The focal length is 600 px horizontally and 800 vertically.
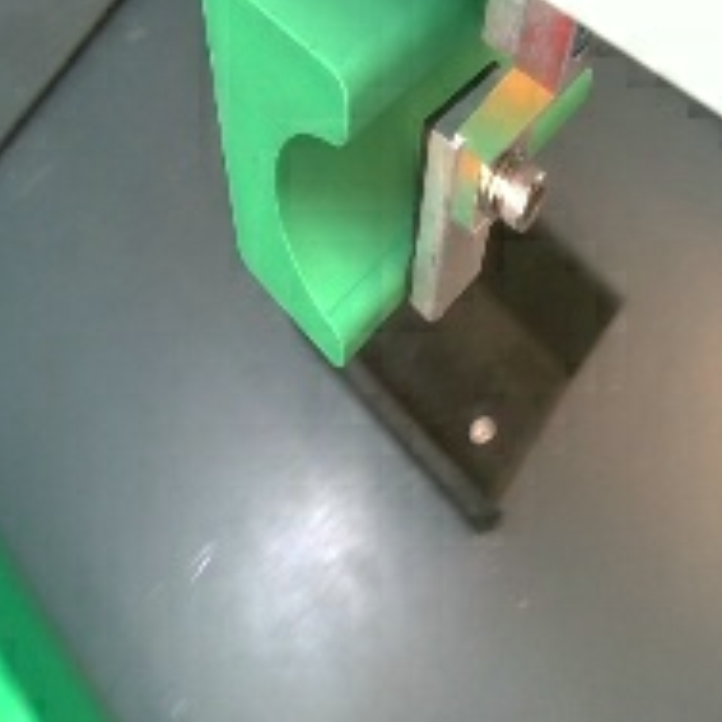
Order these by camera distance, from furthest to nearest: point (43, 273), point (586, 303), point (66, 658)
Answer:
1. point (43, 273)
2. point (66, 658)
3. point (586, 303)

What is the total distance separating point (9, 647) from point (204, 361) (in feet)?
0.459

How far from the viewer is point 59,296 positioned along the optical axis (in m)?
0.347

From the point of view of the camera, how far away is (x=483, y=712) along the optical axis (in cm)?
29.0

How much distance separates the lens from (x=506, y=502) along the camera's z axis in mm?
305

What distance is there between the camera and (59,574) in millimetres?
319

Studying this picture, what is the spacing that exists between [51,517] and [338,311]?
0.857 ft

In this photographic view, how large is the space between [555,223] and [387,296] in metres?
0.214

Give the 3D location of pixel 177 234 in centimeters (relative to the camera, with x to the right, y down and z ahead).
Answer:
(-10.8, -5.6, 34.7)

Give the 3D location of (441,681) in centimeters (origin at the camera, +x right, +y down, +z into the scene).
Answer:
(3.9, 11.7, 29.4)

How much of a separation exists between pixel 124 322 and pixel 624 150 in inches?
11.47

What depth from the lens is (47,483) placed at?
329 mm

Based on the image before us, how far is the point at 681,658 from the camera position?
11.28 inches

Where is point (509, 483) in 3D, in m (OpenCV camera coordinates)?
(0.074, 0.045, 0.301)

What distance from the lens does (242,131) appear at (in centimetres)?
12.3

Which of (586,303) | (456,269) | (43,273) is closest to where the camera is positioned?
(456,269)

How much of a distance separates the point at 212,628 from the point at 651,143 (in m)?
0.307

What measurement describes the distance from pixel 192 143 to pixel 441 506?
21.6 centimetres

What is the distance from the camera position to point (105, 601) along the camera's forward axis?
1.033ft

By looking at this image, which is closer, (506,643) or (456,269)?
(456,269)

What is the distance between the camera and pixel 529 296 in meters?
0.304

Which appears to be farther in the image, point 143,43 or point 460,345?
point 143,43

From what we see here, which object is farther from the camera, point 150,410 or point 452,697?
point 150,410
